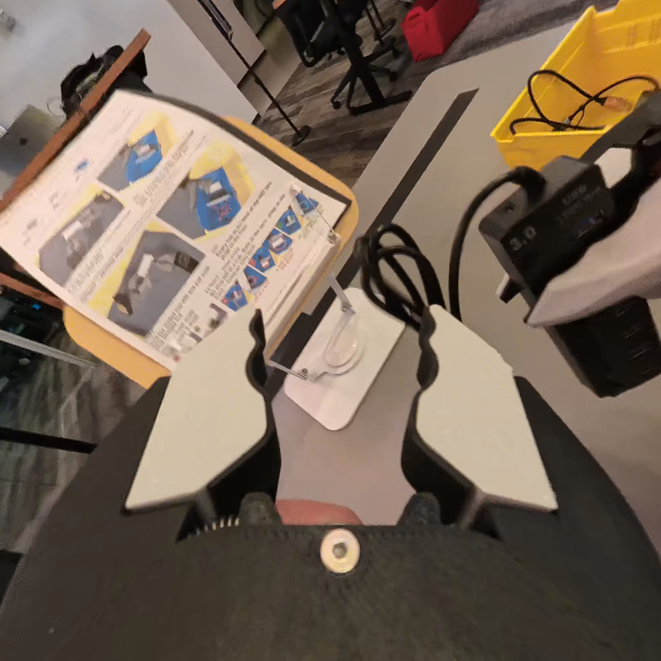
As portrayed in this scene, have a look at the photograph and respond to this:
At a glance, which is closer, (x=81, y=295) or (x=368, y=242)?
(x=368, y=242)

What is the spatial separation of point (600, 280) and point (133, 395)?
10.214 feet

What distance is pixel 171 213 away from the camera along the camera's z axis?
0.394m

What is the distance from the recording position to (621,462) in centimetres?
26.3

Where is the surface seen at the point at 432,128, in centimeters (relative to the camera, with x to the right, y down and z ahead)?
(21.9, -43.1, 66.4)

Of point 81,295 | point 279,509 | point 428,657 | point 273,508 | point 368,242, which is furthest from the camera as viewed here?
point 81,295

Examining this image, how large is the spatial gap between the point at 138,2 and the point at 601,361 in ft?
17.226

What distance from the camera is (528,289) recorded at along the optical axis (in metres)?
0.160

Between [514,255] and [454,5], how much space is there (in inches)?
116.58

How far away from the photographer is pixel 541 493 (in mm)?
59

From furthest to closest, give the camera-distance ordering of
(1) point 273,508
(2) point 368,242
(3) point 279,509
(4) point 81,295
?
(4) point 81,295
(3) point 279,509
(2) point 368,242
(1) point 273,508

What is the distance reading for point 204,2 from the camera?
2.376m

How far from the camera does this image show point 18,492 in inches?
124.97

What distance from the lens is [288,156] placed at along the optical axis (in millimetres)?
406

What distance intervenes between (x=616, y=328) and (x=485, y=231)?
0.323ft

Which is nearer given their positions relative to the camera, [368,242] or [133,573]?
[133,573]

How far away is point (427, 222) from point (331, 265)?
0.254m

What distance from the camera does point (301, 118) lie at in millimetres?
3449

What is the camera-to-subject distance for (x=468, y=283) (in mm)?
438

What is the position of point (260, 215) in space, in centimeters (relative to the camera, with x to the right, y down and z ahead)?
(-8.6, -14.3, 39.7)

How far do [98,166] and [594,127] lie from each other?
65.6cm

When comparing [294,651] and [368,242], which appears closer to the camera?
[294,651]

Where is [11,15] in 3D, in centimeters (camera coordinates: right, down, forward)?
(-286.9, -285.2, 297.7)
